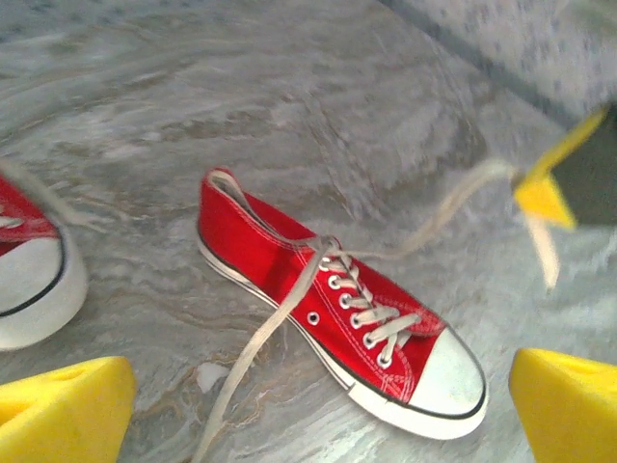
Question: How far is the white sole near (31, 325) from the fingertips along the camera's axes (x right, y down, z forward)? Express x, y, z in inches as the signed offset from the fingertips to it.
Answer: (-6.4, 0.7, 4.8)

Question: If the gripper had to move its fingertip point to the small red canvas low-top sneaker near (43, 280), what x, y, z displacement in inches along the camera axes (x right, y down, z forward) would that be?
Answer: (-6.4, -0.3, 5.1)

